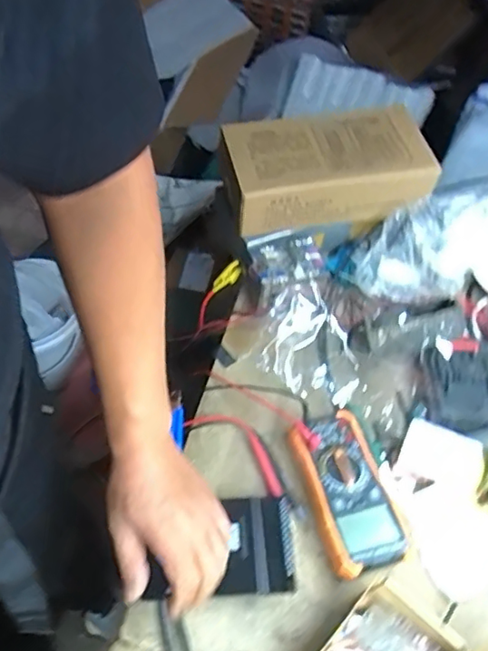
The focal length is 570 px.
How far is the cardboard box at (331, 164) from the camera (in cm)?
76.3
